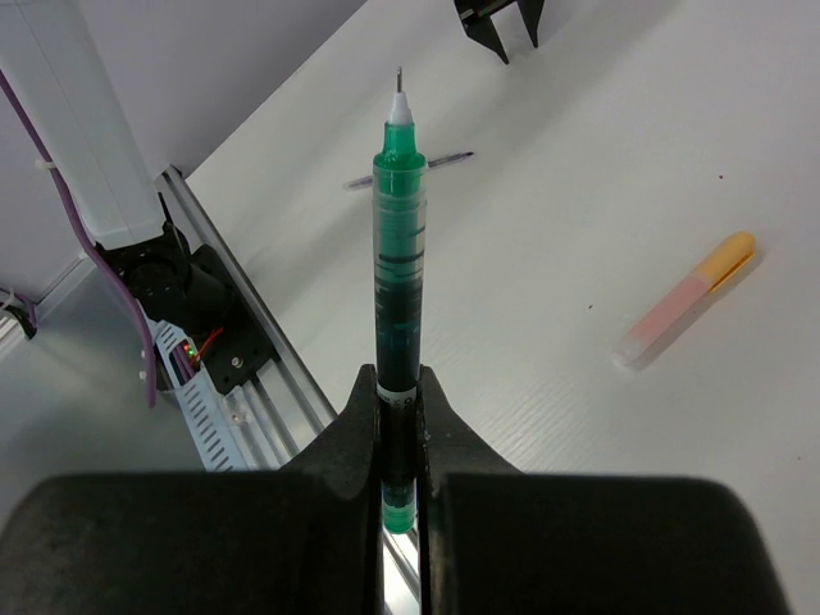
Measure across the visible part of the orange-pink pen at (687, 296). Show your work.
True span ≈ 11.9 cm
Edge pixels: (618, 362), (751, 236)
Span in pixels = √((751 − 618)² + (362 − 236)²) = 183 px
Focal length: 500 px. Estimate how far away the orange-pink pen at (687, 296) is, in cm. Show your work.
Depth = focal length × true span ÷ span in pixels = 500 × 11.9 ÷ 183 = 32.5 cm
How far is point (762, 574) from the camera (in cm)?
3.0
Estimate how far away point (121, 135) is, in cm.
36.0
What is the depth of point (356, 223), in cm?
51.5
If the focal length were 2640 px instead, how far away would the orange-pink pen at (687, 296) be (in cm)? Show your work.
Depth = focal length × true span ÷ span in pixels = 2640 × 11.9 ÷ 183 = 171.7 cm
